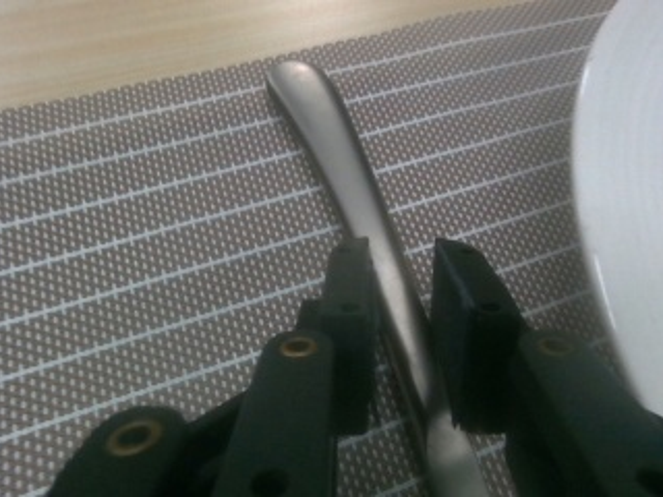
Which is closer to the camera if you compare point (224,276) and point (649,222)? point (649,222)
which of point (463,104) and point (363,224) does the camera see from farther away point (463,104)
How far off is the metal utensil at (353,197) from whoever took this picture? 11.6 centimetres
